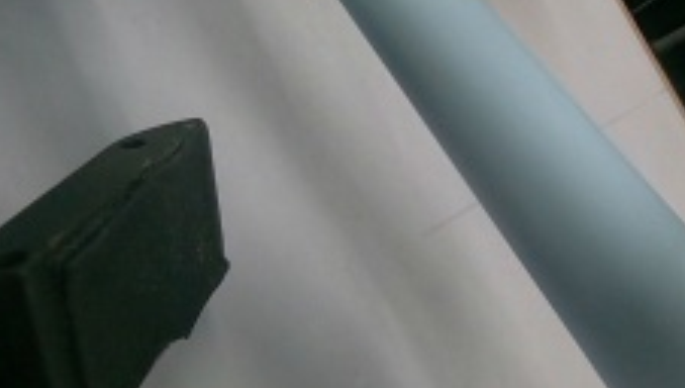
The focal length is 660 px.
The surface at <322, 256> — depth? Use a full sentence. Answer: The surface at <322, 256> has a depth from the camera of 140 millimetres.
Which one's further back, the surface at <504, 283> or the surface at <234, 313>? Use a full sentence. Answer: Comparing the surface at <504, 283> with the surface at <234, 313>, the object at greater depth is the surface at <504, 283>.
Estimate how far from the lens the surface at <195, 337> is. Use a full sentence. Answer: The distance between the lens and the surface at <195, 337> is 116 millimetres.
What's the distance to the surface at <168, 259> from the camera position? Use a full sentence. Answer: Judging by eye, the surface at <168, 259> is 83 millimetres from the camera.
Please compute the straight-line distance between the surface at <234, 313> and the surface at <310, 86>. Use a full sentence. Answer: Between the surface at <234, 313> and the surface at <310, 86>, the distance is 60 millimetres.
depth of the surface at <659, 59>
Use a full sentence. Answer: The surface at <659, 59> lies at roughly 1558 millimetres from the camera.
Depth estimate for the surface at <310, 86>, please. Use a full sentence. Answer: The surface at <310, 86> sits 159 millimetres from the camera.
